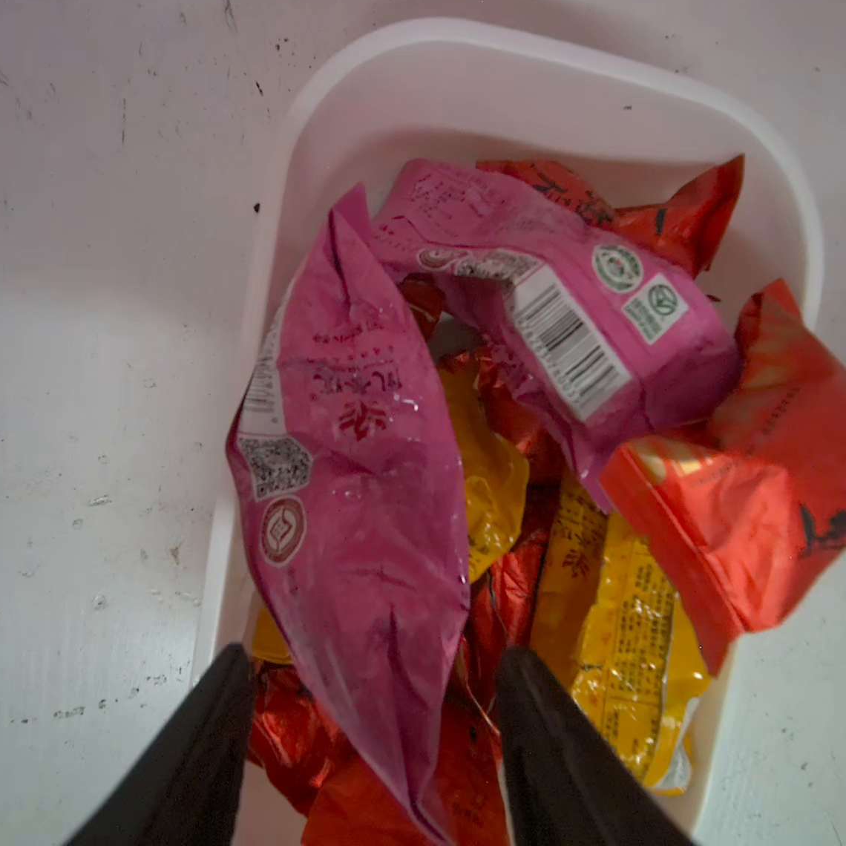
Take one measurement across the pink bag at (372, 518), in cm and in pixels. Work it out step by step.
Physical span ≈ 5.0 cm
Edges: (245, 543), (464, 501)
Span in pixels = √((464 − 245)² + (543 − 501)²) = 223 px
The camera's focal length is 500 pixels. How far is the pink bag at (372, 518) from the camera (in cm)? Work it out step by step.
Distance from the camera = focal length × physical span ÷ span in pixels = 500 × 5.0 ÷ 223 = 11.2 cm
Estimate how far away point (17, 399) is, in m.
0.19
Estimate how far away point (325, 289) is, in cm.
10.5
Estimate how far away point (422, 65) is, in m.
0.14
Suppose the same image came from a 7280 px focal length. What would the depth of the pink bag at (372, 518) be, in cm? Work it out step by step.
Distance from the camera = focal length × physical span ÷ span in pixels = 7280 × 5.0 ÷ 223 = 163.2 cm
